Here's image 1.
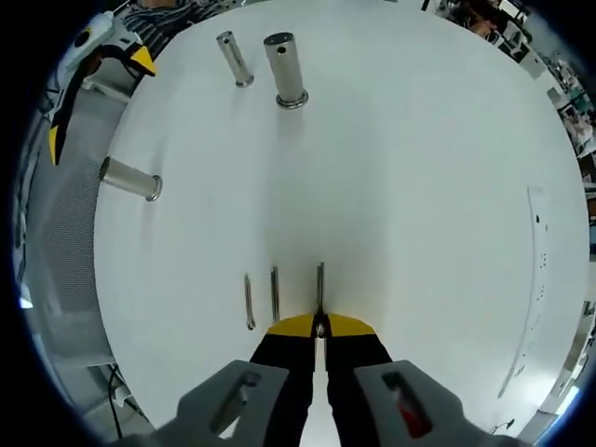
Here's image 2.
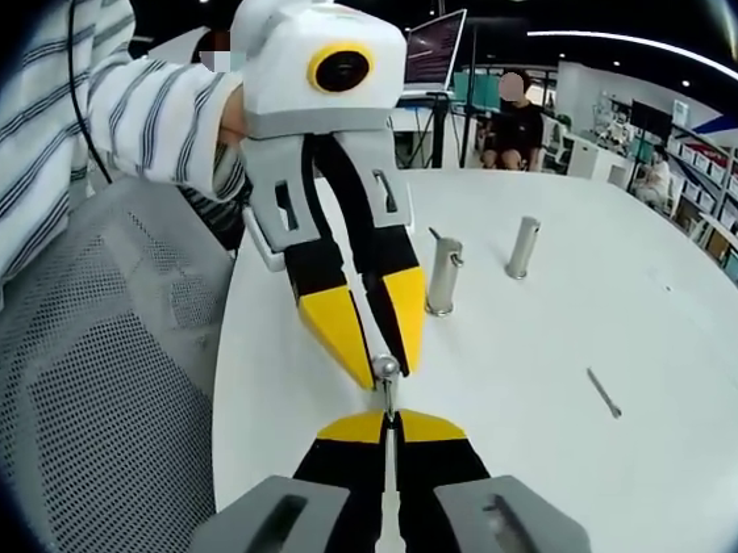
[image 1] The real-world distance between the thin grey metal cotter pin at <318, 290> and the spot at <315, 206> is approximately 5.5 cm.
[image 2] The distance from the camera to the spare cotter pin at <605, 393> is 14.7 cm.
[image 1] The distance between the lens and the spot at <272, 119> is 13.8 cm.
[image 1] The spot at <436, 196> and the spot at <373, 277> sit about 7.7 cm from each other.
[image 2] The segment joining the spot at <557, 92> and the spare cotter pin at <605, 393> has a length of 639.5 cm.
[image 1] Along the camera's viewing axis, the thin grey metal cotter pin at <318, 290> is 12.2 cm out.
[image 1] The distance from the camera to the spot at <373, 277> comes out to 12.1 cm.
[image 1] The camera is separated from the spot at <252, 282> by 12.5 cm.
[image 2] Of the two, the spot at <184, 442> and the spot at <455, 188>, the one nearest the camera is the spot at <184, 442>.
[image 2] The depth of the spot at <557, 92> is 373.1 cm.
